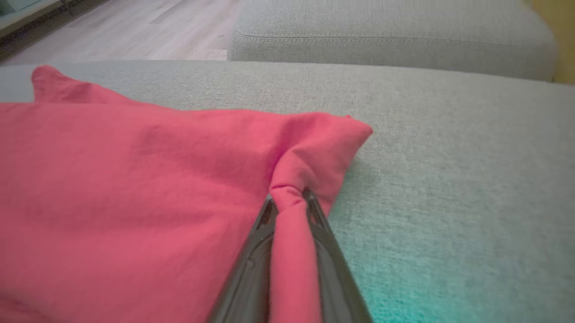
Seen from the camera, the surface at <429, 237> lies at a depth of 0.10 meters.
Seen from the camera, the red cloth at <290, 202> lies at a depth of 0.09 meters.
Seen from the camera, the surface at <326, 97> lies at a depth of 0.17 meters.
